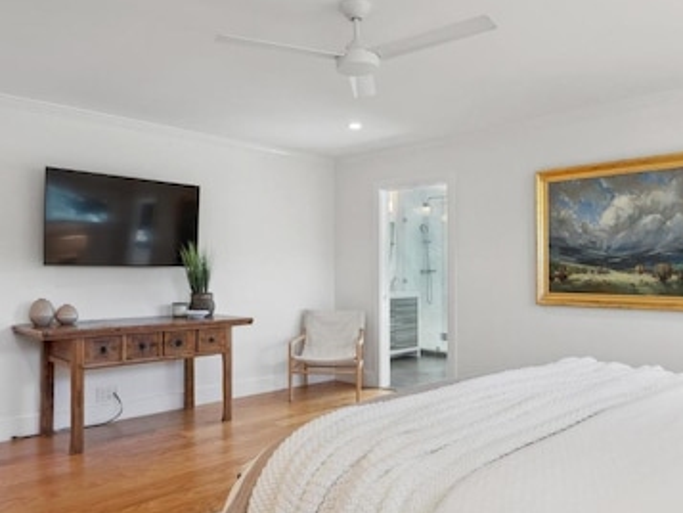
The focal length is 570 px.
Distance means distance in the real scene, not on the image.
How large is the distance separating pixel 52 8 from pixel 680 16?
2.96 meters

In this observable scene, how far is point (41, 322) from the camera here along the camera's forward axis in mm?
4032

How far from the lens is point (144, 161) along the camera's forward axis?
4.80 meters

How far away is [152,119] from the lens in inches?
184

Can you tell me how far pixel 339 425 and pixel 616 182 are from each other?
3303mm

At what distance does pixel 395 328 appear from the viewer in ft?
24.5

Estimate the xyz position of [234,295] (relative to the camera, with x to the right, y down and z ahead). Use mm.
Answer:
(-996, 375, 5368)

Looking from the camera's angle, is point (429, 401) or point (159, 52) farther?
point (159, 52)

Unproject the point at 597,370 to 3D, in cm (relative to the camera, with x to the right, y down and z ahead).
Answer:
(120, 54, 264)

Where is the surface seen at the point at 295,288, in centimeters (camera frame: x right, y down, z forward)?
(-46, 33, 584)

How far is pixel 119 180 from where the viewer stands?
4.46m

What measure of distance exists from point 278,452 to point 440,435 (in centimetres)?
47

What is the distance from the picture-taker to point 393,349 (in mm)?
7429

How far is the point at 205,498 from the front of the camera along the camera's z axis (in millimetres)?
2950

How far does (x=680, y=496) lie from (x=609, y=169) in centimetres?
338

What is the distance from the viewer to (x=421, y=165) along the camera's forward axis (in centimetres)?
536

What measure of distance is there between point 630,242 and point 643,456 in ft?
9.74

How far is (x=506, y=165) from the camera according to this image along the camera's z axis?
476 cm

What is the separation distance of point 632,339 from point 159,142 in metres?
4.02

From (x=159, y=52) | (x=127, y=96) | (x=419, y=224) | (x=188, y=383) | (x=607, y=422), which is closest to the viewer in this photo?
(x=607, y=422)

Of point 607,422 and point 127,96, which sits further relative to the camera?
point 127,96

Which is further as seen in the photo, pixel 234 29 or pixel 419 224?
pixel 419 224

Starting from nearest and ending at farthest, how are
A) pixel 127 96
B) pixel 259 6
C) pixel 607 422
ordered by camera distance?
1. pixel 607 422
2. pixel 259 6
3. pixel 127 96
